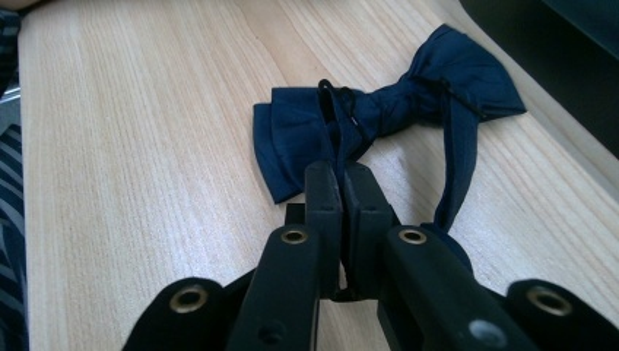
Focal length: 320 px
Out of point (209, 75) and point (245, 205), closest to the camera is point (245, 205).
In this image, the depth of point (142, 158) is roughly 143 mm.
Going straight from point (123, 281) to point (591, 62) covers 196 mm.
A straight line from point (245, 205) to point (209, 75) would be 77 mm long.
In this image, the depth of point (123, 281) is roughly 119 mm.
